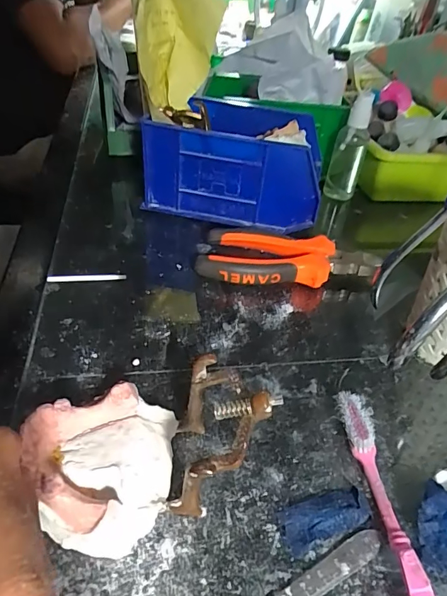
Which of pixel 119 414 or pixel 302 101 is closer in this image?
pixel 119 414

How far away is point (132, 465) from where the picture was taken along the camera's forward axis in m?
0.215

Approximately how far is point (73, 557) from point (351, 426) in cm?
15.5

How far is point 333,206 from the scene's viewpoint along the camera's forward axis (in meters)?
0.515

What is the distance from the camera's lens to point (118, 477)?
0.209 m

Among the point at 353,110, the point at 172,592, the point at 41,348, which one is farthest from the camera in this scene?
the point at 353,110

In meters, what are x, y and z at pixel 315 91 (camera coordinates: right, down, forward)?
(0.099, -0.222, 0.467)

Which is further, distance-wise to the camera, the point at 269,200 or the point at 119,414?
the point at 269,200

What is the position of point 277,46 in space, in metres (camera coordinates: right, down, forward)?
(0.065, -0.304, 0.525)

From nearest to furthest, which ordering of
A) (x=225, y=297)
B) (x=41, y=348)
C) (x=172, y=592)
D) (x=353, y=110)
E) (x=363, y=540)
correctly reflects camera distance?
1. (x=172, y=592)
2. (x=363, y=540)
3. (x=41, y=348)
4. (x=225, y=297)
5. (x=353, y=110)

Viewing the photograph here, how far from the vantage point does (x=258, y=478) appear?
0.233m

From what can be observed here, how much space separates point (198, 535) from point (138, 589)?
34 mm

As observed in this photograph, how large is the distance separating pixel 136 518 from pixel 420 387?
0.729 feet

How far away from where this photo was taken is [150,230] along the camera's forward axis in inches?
16.27

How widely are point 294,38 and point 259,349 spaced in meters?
0.408

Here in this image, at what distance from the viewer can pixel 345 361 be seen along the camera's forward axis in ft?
1.006

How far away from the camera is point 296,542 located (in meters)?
0.209

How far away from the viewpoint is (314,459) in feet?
0.805

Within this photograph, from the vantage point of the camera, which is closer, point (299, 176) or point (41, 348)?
point (41, 348)

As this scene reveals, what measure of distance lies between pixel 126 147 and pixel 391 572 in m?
0.457

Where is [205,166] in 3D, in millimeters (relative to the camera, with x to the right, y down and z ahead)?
(-16, -119, 394)

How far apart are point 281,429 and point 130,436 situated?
0.089 metres

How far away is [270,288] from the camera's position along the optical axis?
13.92 inches
